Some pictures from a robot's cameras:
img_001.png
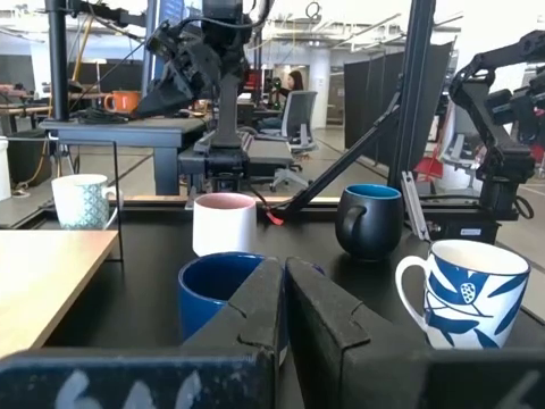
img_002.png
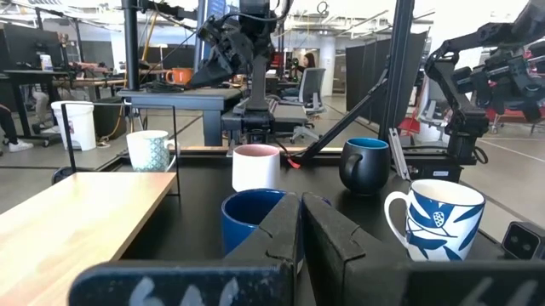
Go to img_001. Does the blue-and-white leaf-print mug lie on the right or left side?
right
